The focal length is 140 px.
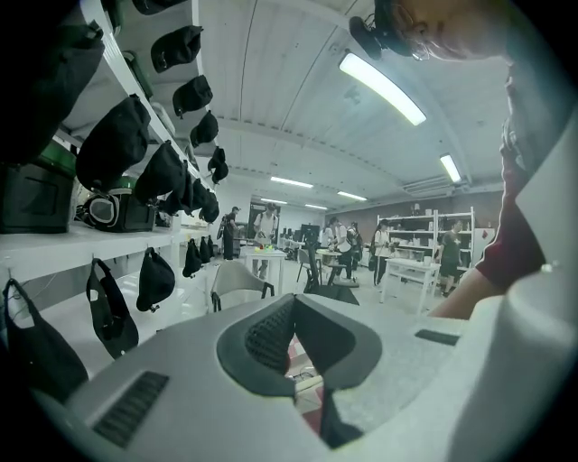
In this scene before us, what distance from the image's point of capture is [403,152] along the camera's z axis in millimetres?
2071

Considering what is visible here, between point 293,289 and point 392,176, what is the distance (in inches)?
153.21

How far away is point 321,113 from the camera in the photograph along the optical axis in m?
1.647

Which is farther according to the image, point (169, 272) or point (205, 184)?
point (205, 184)

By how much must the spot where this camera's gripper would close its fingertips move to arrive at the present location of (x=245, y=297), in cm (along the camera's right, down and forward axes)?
(-64.7, 91.8, 162.9)

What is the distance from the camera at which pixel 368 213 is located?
4.601 metres

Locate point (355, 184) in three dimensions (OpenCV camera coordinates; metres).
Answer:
(2.115, -1.439, 4.123)

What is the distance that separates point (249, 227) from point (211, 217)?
3.648 m

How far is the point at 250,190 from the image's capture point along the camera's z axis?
15.104ft

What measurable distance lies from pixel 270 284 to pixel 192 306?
104.9 cm

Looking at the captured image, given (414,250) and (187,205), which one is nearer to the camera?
(187,205)

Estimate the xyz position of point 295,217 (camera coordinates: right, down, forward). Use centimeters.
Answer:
(18.0, -38.1, 497.2)

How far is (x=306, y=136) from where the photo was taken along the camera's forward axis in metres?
2.250

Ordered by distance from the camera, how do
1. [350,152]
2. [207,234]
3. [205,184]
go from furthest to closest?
[350,152]
[207,234]
[205,184]

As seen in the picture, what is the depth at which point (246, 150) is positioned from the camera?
279.7cm

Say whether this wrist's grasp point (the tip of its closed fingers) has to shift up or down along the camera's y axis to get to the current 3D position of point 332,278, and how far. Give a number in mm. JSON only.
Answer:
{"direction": "down", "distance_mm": 606}

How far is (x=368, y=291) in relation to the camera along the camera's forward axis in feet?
8.341

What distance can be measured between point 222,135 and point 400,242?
17.771 feet

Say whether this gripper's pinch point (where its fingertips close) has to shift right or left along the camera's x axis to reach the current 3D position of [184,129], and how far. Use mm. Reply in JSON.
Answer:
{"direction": "left", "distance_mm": 700}

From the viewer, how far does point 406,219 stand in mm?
3446

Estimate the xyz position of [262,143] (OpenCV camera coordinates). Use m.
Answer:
(-0.586, -1.759, 2.512)

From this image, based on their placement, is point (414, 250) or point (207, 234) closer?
point (207, 234)

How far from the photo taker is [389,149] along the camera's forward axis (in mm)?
2130

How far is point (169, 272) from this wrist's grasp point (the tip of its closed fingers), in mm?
577

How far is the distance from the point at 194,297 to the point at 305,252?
1990mm

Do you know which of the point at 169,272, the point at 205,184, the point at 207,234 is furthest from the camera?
the point at 207,234

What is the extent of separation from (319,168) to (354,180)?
1.266 m
